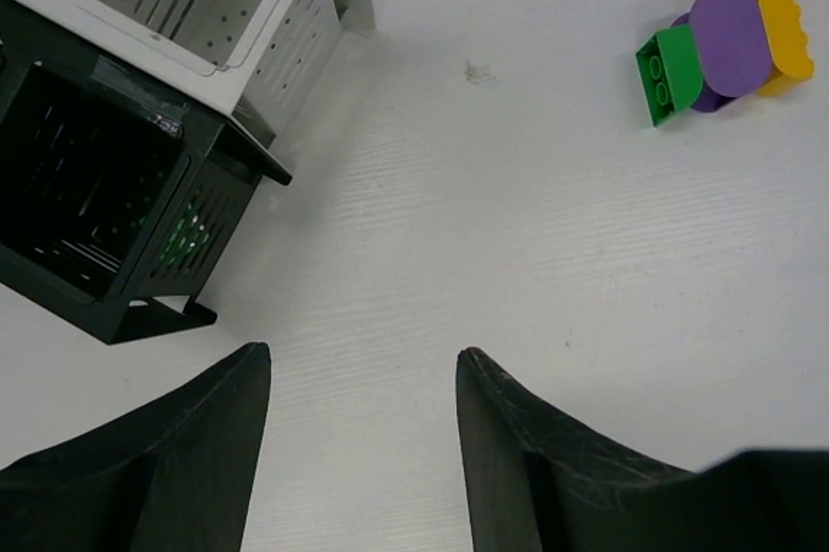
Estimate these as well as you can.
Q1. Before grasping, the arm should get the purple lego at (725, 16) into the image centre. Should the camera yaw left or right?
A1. Right

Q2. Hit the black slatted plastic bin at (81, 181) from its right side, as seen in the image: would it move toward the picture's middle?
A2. No

